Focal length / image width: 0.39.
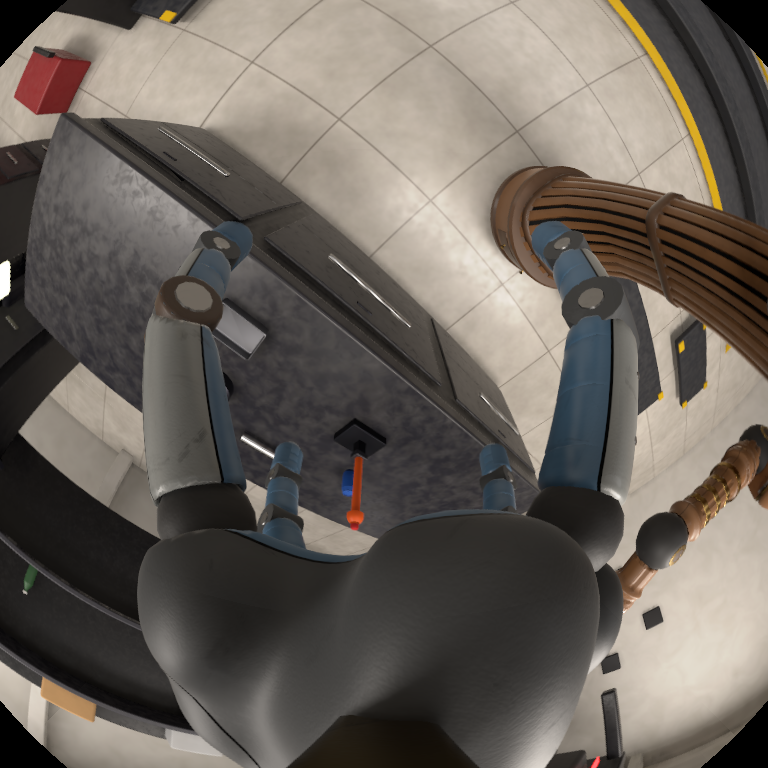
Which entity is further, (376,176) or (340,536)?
(340,536)

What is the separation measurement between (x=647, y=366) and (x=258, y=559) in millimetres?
2581

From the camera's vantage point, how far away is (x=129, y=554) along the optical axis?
4.409 feet

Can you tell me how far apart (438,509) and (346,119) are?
1809 millimetres

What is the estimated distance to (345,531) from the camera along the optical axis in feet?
10.733

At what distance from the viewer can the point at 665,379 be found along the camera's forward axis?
1897 mm

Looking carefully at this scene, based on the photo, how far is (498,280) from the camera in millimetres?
1488

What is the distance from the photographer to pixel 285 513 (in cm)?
15.7

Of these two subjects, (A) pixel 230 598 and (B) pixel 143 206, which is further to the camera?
(B) pixel 143 206

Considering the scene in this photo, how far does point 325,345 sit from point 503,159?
4.210 feet

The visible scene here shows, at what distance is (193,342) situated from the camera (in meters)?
0.065

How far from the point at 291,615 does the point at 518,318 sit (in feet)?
6.013

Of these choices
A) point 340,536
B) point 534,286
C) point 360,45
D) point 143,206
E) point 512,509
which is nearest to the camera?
point 512,509

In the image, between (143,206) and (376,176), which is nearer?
(143,206)

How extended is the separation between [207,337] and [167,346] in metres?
0.012

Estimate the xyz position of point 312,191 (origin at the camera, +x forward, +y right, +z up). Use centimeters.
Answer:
(120.7, -34.3, 92.4)

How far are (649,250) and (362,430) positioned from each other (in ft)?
3.411

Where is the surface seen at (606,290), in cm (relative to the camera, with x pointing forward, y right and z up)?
(6.7, 6.4, 2.7)

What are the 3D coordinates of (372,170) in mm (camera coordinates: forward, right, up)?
(1154, -54, 996)

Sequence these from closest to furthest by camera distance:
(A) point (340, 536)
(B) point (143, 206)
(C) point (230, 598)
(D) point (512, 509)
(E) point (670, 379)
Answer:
(C) point (230, 598) → (D) point (512, 509) → (B) point (143, 206) → (E) point (670, 379) → (A) point (340, 536)

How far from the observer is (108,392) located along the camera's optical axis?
1.970 meters

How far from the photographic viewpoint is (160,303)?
0.064 metres

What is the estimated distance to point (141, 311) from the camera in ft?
2.054
